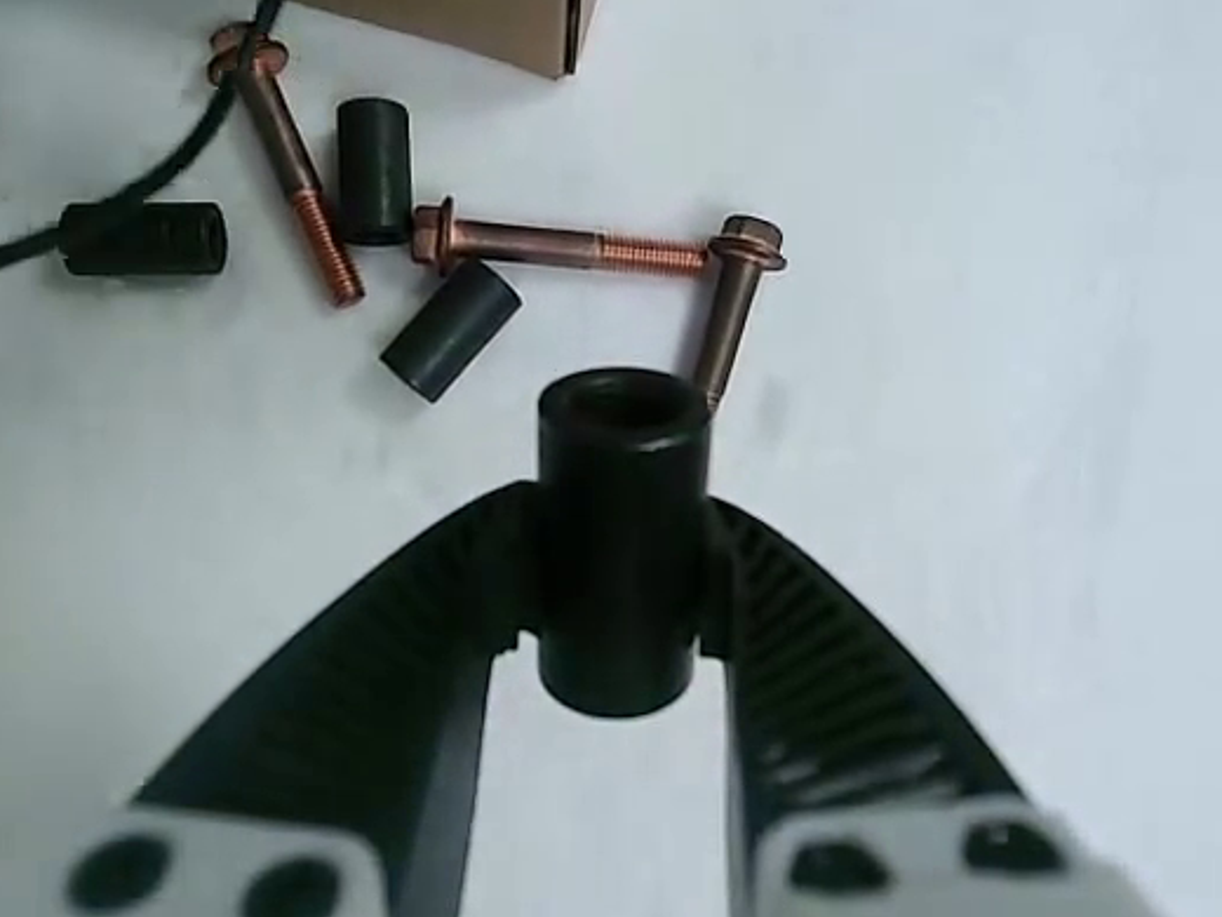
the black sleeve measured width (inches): 0.8
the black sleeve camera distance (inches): 4.6
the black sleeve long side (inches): 1.7
